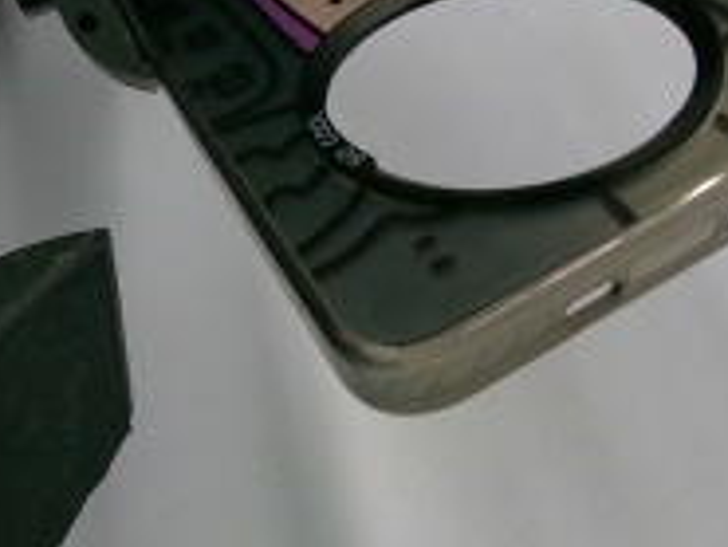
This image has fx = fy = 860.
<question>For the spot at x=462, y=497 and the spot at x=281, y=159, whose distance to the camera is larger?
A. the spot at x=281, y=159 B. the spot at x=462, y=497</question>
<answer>B</answer>
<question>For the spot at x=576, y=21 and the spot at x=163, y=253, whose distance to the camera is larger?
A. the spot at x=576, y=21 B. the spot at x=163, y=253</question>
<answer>A</answer>
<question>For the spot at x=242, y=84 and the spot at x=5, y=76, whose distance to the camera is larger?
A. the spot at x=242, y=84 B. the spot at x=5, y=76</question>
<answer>B</answer>
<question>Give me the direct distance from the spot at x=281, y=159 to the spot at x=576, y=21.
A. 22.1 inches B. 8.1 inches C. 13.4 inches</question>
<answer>C</answer>
